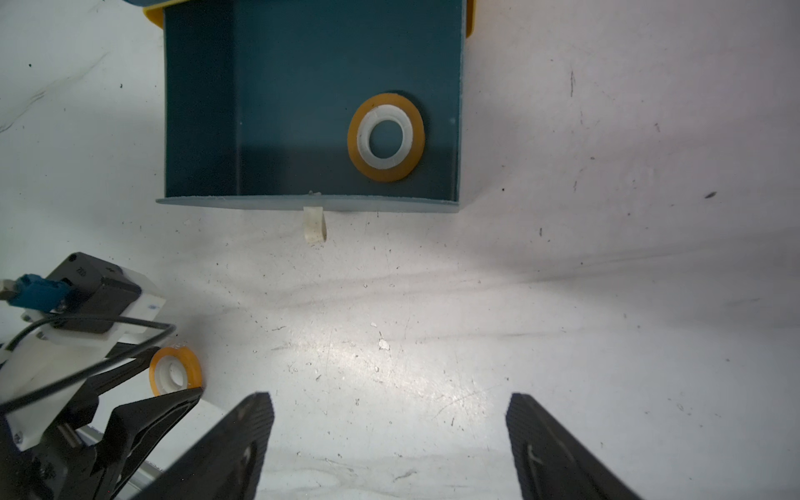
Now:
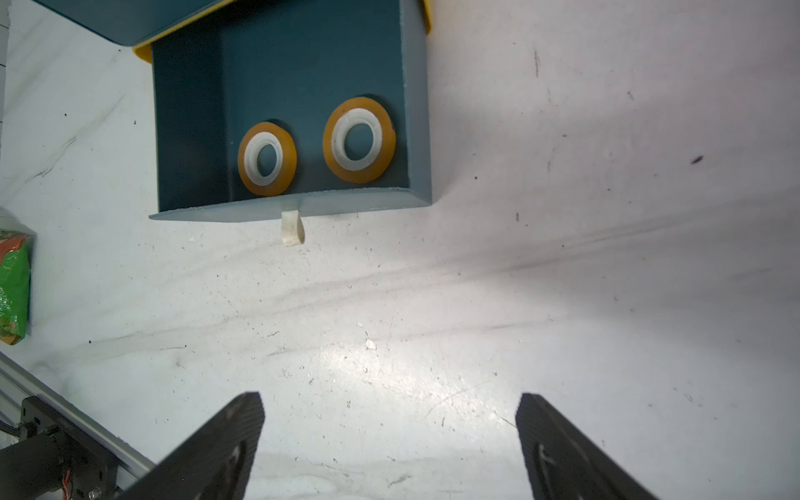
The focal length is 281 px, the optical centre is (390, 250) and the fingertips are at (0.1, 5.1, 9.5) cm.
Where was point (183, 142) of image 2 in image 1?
[192, 119]
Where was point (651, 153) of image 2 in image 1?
[670, 185]
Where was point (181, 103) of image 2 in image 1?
[191, 76]
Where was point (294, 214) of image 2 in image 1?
[318, 210]
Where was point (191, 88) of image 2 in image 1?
[203, 60]
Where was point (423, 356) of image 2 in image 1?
[437, 358]
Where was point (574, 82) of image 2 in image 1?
[606, 107]
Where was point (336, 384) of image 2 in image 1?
[345, 382]
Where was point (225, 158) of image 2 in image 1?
[233, 139]
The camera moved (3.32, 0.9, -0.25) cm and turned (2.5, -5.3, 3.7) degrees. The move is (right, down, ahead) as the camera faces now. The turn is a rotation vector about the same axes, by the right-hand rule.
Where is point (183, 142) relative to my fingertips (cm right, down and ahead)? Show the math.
Match in image 1: (192, 119)
Lens distortion: small
Corrected for the turn = (192, 119) rotated by (-2.5, 5.3, -3.7) degrees = (225, 152)
Shift in x = 225 - 183 = 42 px
Pixels from centre = 225 - 390 = -165 px
Depth = (focal length * move right - pixels from centre * move ahead) / shift = (281 * 3.32 - (-165) * (-0.25)) / 42 = (932.92 - 41.25) / 42 = 891.67 / 42 = 21.2 cm
Right of the camera ≈ -15.7 cm
Down from the camera ≈ -7.6 cm
Offset = (right, down, depth) - fingertips = (-15.7, -7.6, 21.2) - (0.1, 5.1, 9.5) = (-15.8, -12.7, 11.7) cm
Would the fingertips close on that exact spot? no
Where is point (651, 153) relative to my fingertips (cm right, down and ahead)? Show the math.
Match in image 1: (670, 185)
Lens distortion: small
Corrected for the turn = (670, 185) rotated by (-2.5, 5.3, -3.7) degrees = (718, 171)
Shift in x = 718 - 651 = 67 px
Pixels from centre = 718 - 390 = 328 px
Depth = (focal length * move right - pixels from centre * move ahead) / shift = (281 * 3.32 - 328 * (-0.25)) / 67 = (932.92 - (-82)) / 67 = 1014.92 / 67 = 15.1 cm
Right of the camera ≈ 14.1 cm
Down from the camera ≈ -4.9 cm
Offset = (right, down, depth) - fingertips = (14.1, -4.9, 15.1) - (0.1, 5.1, 9.5) = (14.0, -10.0, 5.6) cm
Would the fingertips close on that exact spot? no
